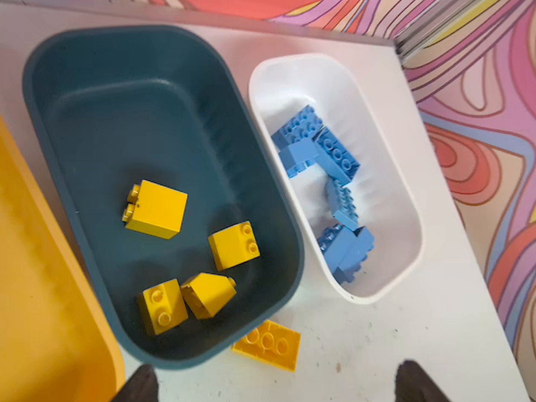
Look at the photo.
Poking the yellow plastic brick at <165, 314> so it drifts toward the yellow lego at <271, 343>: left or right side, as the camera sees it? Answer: Left.
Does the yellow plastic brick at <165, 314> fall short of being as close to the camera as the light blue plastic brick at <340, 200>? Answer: No.
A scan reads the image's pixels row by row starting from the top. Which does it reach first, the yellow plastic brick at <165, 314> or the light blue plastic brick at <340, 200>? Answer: The light blue plastic brick.
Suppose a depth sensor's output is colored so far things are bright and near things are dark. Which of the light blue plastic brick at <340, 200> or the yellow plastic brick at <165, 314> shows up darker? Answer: The yellow plastic brick.
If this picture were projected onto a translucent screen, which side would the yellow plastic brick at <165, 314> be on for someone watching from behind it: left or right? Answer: Right.
